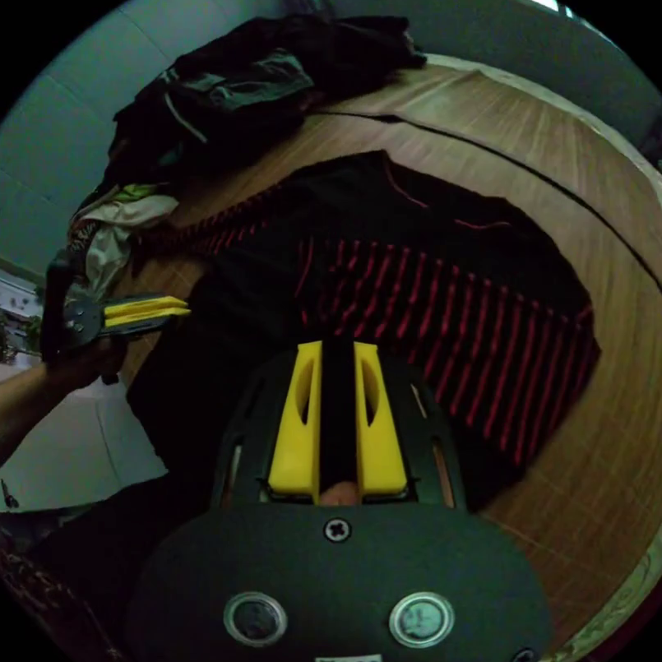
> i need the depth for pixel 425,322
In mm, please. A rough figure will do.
Around 271 millimeters.
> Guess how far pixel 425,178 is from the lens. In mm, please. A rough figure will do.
Around 340 millimeters.
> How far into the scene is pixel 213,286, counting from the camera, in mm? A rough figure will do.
Around 375 millimeters.
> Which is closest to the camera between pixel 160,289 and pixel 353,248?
Pixel 353,248.
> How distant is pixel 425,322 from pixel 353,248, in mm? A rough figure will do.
Around 149 millimeters.
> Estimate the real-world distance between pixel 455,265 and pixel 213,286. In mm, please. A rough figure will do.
Around 388 millimeters.
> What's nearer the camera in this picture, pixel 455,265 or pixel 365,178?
Pixel 455,265.
